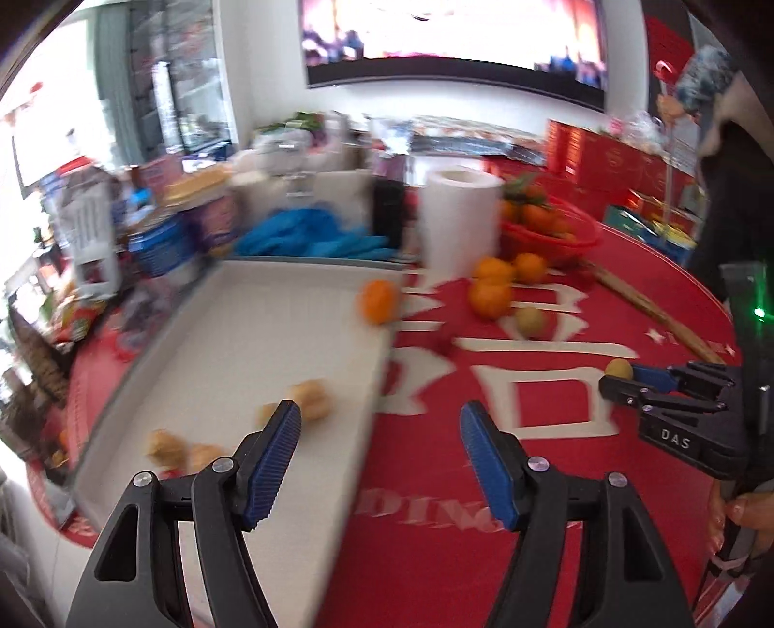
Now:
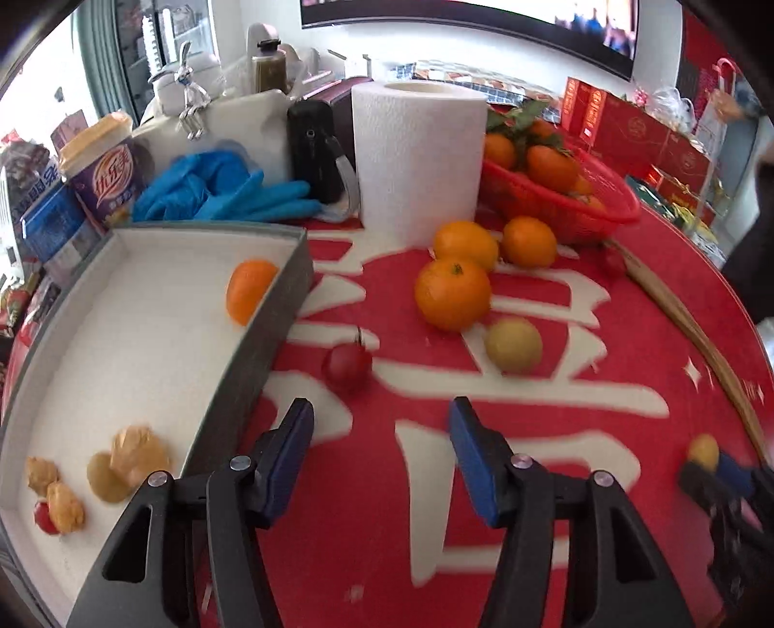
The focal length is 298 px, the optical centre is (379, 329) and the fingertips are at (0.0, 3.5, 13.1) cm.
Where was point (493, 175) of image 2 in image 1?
[504, 228]
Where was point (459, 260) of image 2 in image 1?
[493, 281]
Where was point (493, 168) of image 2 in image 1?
[504, 224]
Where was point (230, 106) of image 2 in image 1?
[330, 176]
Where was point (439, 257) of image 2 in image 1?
[480, 279]
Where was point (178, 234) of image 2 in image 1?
[294, 266]
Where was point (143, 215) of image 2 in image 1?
[249, 251]
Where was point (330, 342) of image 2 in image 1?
[425, 329]
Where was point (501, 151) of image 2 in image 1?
[508, 212]
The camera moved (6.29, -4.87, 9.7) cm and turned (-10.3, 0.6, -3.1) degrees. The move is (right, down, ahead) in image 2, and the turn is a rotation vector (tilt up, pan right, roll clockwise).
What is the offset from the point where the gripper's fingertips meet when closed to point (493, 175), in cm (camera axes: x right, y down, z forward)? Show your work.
Same point in image 1: (504, 228)
Lens distortion: too large to triangulate
Estimated depth ≈ 17.0 cm
Right of the camera ≈ 7.6 cm
Down from the camera ≈ -10.4 cm
Offset = (right, down, depth) - fingertips = (7.6, -10.4, 17.0) - (0.0, 3.5, 13.1) = (7.6, -13.9, 3.9) cm
Would closing now pinch that exact spot? no
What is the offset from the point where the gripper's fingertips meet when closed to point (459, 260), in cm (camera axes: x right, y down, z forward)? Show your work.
Same point in image 1: (493, 281)
Lens distortion: too large to triangulate
Estimated depth ≈ 13.8 cm
Right of the camera ≈ 3.9 cm
Down from the camera ≈ -3.3 cm
Offset = (right, down, depth) - fingertips = (3.9, -3.3, 13.8) - (0.0, 3.5, 13.1) = (3.9, -6.8, 0.7) cm
Would closing now pinch that exact spot? no
